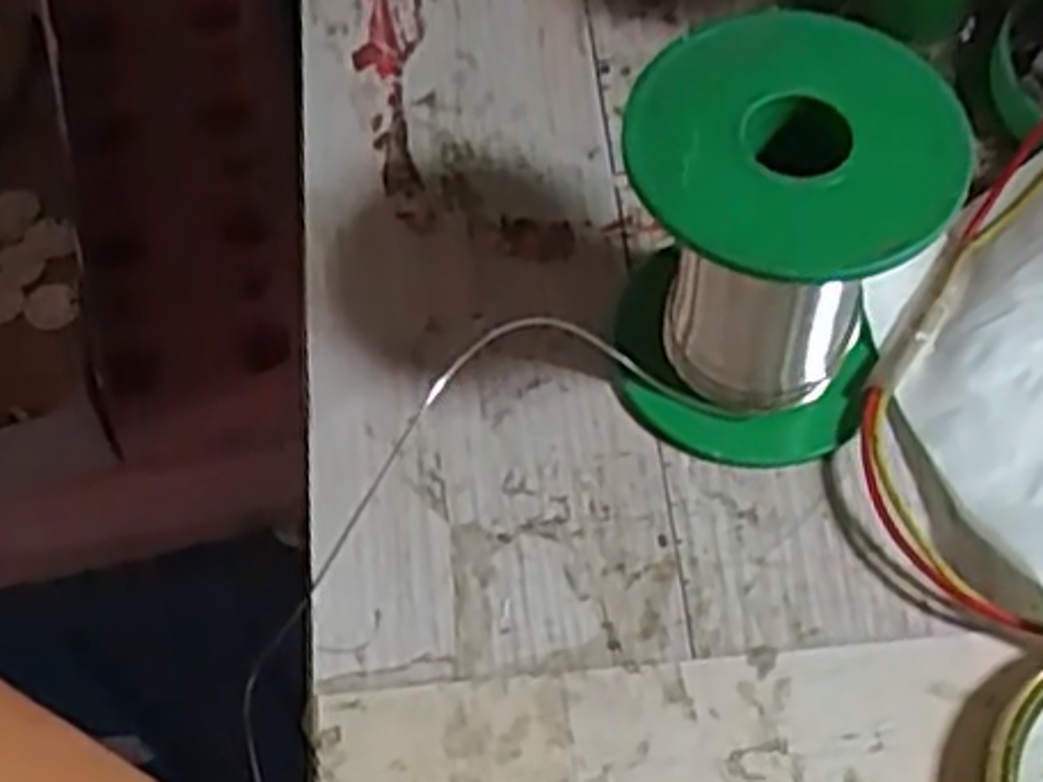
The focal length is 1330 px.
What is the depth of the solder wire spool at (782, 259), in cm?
28.4
